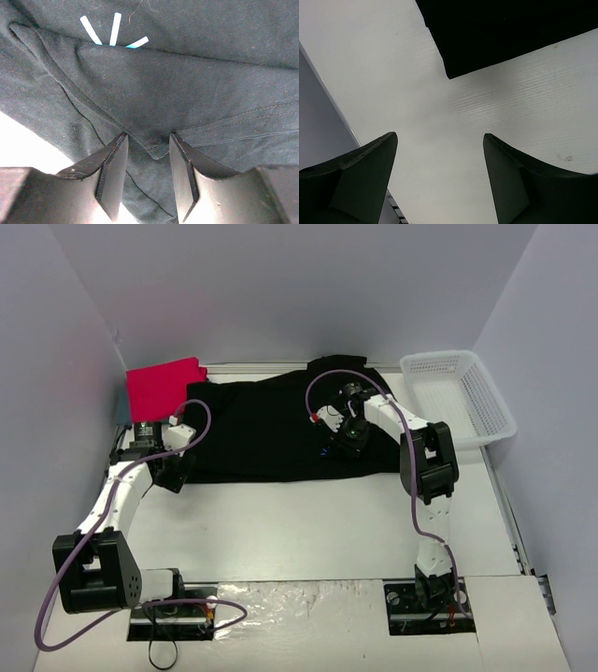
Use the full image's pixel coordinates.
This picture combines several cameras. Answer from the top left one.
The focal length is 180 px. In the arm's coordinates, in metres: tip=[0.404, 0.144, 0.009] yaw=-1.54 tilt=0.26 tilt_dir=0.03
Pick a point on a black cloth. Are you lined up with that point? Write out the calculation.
Black cloth: at (196, 84)
Going straight down, the gripper lands at: (147, 136)
Error right in the image ~ 0.033 m
Error up in the image ~ 0.047 m
Image right, in the arm's axes = (cos(yaw), sin(yaw)) = (cos(-1.54), sin(-1.54)) = (0.031, -1.000)
Image up, in the arm's axes = (-sin(yaw), cos(yaw)) = (1.000, 0.031)
Move = error right * image right + error up * image up = 0.033 * (0.031, -1.000) + 0.047 * (1.000, 0.031) = (0.048, -0.032) m
New position = tip + move = (0.404, 0.144) + (0.048, -0.032) = (0.452, 0.112) m
Distance to move = sqrt(0.048**2 + (-0.032)**2) = 0.058 m
Lined up (within 0.02 m)? 0.058 >= 0.02, so no
